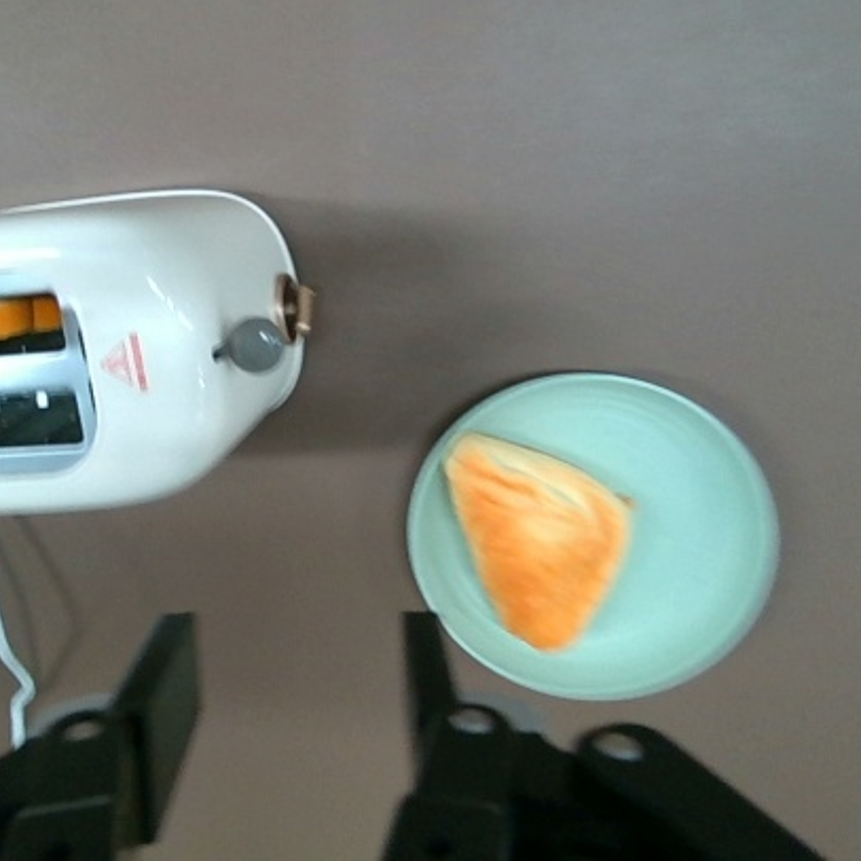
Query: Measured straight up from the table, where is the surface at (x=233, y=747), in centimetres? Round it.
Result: 0 cm
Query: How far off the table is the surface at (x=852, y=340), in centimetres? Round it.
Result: 0 cm
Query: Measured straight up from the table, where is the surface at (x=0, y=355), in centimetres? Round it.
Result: 15 cm
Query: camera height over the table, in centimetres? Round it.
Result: 46 cm
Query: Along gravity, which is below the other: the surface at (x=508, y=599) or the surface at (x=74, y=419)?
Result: the surface at (x=508, y=599)
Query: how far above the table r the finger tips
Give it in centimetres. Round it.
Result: 33 cm
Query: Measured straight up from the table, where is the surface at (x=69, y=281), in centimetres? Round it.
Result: 16 cm
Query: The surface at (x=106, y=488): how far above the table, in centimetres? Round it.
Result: 16 cm
